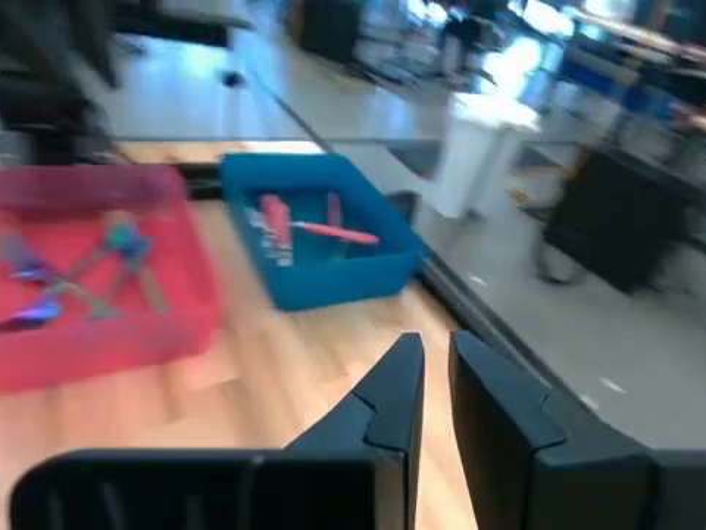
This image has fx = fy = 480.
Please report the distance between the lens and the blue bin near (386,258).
The blue bin near (386,258) sits about 517 millimeters away.

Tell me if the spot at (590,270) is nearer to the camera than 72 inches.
no

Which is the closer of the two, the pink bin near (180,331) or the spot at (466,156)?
The pink bin near (180,331) sits closer.

